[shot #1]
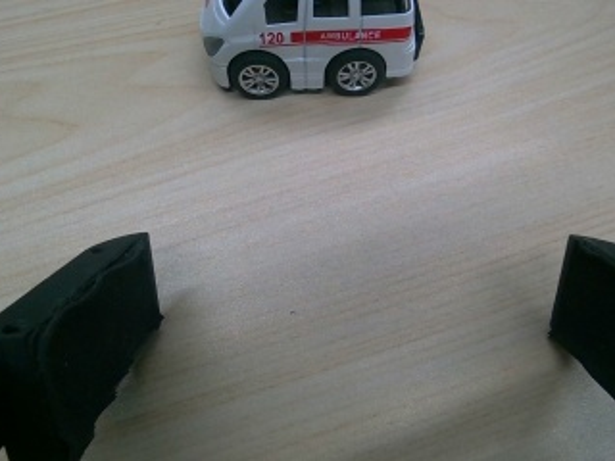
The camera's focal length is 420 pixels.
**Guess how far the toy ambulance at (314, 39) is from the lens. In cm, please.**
approximately 11.0 centimeters

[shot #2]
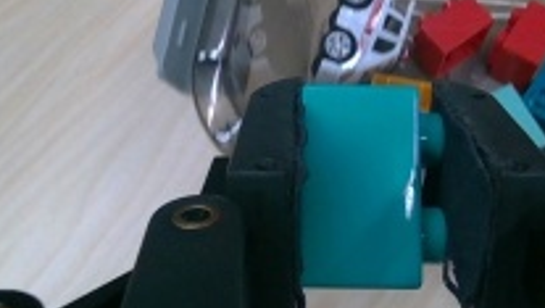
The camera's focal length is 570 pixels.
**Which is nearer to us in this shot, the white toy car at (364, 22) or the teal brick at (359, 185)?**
the teal brick

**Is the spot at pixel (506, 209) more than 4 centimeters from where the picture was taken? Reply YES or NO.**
YES

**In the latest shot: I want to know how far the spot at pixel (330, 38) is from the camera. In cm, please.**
approximately 26.0 centimeters

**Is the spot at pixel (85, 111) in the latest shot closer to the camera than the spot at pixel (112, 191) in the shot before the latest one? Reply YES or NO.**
NO

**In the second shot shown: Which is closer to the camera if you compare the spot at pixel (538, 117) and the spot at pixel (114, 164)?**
the spot at pixel (538, 117)

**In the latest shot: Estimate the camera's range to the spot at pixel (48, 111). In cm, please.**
approximately 32.2 centimeters

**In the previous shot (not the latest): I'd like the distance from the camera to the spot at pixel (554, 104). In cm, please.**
approximately 12.4 centimeters

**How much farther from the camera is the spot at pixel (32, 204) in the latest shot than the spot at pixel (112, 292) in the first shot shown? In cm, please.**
23.5 centimeters

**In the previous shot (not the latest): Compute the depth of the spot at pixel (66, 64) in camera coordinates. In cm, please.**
approximately 13.7 centimeters

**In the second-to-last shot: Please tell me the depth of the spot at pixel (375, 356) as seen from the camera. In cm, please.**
approximately 9.3 centimeters

